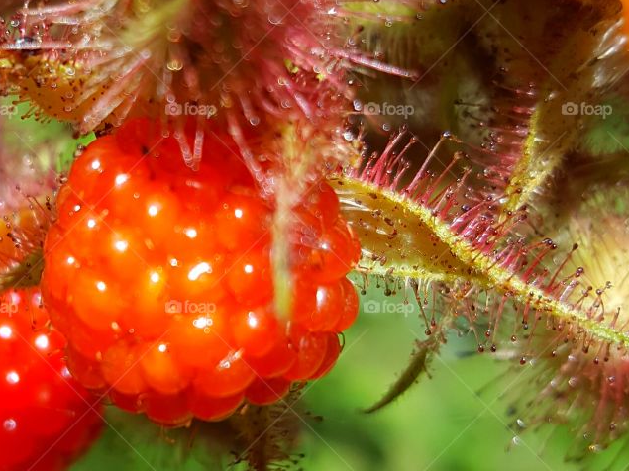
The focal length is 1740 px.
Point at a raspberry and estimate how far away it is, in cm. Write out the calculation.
Position in the image: (189, 279)
Edges: (60, 210), (337, 354)
Size in pixels = √((337 - 60)² + (354 - 210)²) = 312 px
Physical size ≈ 1.3 cm
Distance from the camera = focal length × physical size / size in pixels = 1740 × 1.3 / 312 = 7.2 cm
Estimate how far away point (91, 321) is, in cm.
7.3
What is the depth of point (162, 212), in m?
0.072
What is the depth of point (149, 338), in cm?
7.2
